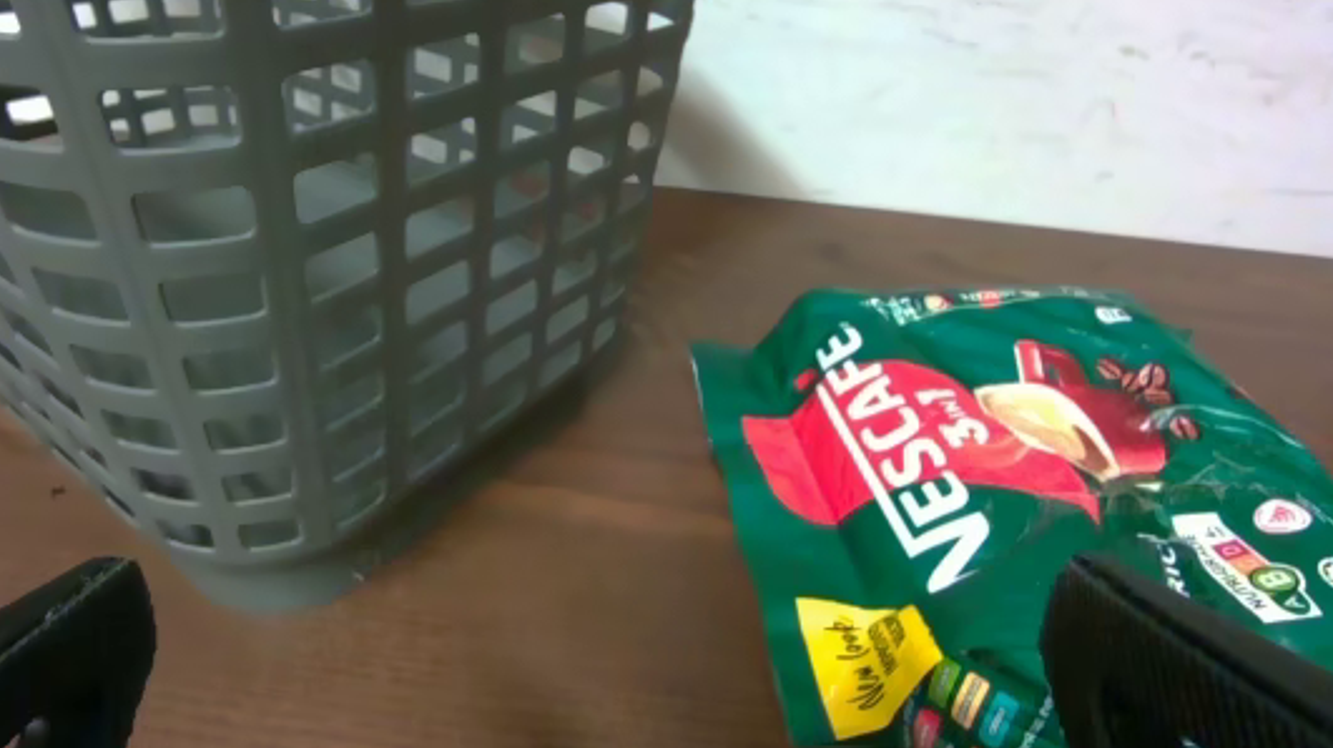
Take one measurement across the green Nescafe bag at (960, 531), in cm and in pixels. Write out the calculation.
Real size ≈ 20.3 cm
Endpoints: (750, 572), (1317, 462)
Size in pixels = √((1317 - 750)² + (572 - 462)²) = 578 px
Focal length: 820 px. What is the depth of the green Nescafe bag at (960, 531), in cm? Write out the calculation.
Distance = focal length · real size / size in pixels = 820 · 20.3 / 578 = 28.8 cm
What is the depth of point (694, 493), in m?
0.35
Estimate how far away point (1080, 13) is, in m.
0.53
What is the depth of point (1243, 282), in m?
0.55
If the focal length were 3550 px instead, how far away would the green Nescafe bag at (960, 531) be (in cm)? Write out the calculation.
Distance = focal length · real size / size in pixels = 3550 · 20.3 / 578 = 124.7 cm
